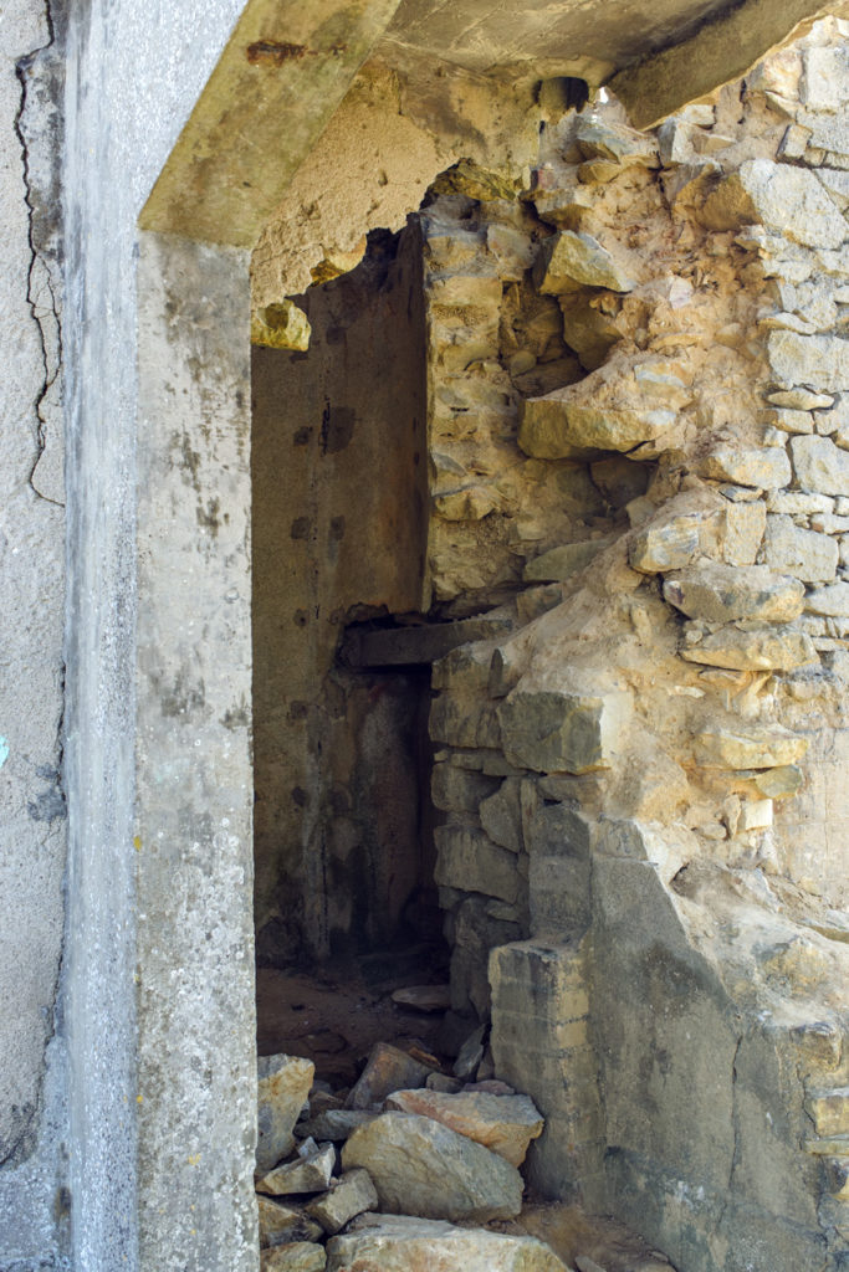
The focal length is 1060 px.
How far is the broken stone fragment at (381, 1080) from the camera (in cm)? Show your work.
Endpoints: (393, 1046), (359, 1110)
Real span ≈ 25.4 cm
Span in pixels = √((393 − 359)² + (1110 − 1046)²) = 72 px
Depth = focal length × real span ÷ span in pixels = 1060 × 25.4 ÷ 72 = 373.9 cm
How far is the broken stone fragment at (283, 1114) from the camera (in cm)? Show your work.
Endpoints: (277, 1054), (274, 1167)
Real span ≈ 33.6 cm
Span in pixels = √((277 − 274)² + (1167 − 1054)²) = 113 px
Depth = focal length × real span ÷ span in pixels = 1060 × 33.6 ÷ 113 = 315.2 cm
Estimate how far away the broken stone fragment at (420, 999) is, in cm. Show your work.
Endpoints: (391, 1001), (449, 998)
Real span ≈ 26.8 cm
Span in pixels = √((449 − 391)² + (1001 − 998)²) = 58 px
Depth = focal length × real span ÷ span in pixels = 1060 × 26.8 ÷ 58 = 489.8 cm
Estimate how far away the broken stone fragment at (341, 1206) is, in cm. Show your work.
Endpoints: (309, 1218), (371, 1180)
Real span ≈ 19.9 cm
Span in pixels = √((371 − 309)² + (1218 − 1180)²) = 73 px
Depth = focal length × real span ÷ span in pixels = 1060 × 19.9 ÷ 73 = 289.0 cm
